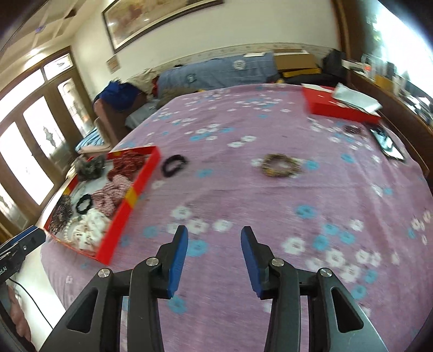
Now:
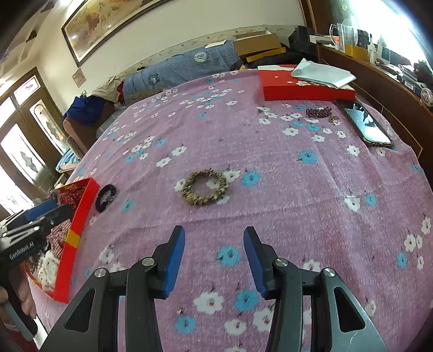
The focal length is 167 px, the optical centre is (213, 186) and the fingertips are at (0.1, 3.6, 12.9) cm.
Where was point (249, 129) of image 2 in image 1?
[304, 133]
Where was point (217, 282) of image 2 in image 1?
[299, 229]
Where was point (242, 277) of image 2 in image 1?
[316, 225]
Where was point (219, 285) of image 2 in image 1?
[300, 231]
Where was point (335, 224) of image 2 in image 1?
[367, 199]
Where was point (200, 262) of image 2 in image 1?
[285, 215]
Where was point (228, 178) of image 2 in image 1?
[297, 163]
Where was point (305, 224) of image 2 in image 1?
[350, 197]
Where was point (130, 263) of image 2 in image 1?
[214, 218]
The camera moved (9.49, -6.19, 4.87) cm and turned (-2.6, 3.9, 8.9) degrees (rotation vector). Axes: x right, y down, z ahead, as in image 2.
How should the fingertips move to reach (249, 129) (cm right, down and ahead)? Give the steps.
Same point in image 1: (304, 133)
Lens distortion: too large to triangulate
Depth by eye ≈ 27.0 cm
Right of the camera ≈ 6.1 cm
Down from the camera ≈ -9.9 cm
Offset = (right, down, depth) - fingertips = (6.1, -9.9, 27.0) - (0.1, 3.6, 12.9) = (6.0, -13.5, 14.1) cm
Between the fingers? no
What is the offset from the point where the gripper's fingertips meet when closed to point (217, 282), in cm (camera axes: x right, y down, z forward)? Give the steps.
Same point in image 1: (299, 229)
Lens distortion: too large to triangulate
Depth by eye ≈ 13.9 cm
Right of the camera ≈ 0.4 cm
Down from the camera ≈ 9.0 cm
Offset = (right, down, depth) - fingertips = (0.4, 9.0, 13.9) - (0.1, 3.6, 12.9) = (0.3, 5.4, 1.0) cm
Between the fingers? no
